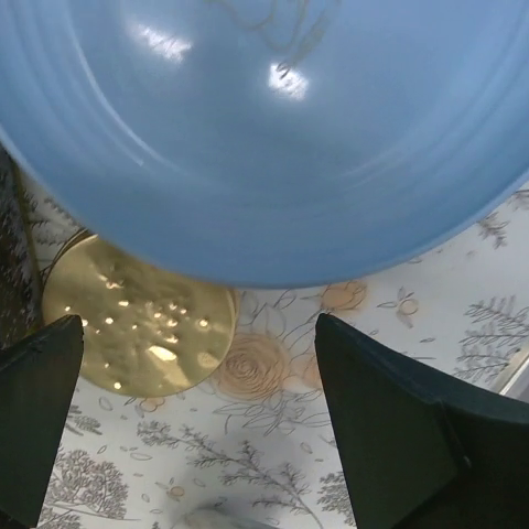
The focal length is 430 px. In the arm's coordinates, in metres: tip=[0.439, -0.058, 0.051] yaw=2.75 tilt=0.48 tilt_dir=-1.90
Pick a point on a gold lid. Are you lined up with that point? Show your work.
Gold lid: pixel (157, 325)
Spot straight below the gripper: (203, 284)
Gap right in the picture ≈ -0.020 m
Gap up in the picture ≈ -0.019 m
Picture right, in the arm's axes = (cos(yaw), sin(yaw)) = (cos(2.75), sin(2.75)) = (-0.924, 0.382)
Picture up, in the arm's axes = (-sin(yaw), cos(yaw)) = (-0.382, -0.924)
Move = gap right * picture right + gap up * picture up = -0.020 * (-0.924, 0.382) + (-0.019) * (-0.382, -0.924) = (0.026, 0.010) m
Goal = tip + move = (0.439, -0.058) + (0.026, 0.010) = (0.465, -0.048) m
Distance to move = sqrt(0.026^2 + 0.010^2) = 0.028 m
Lined up (within 0.02 m)? 0.028 >= 0.02, so no
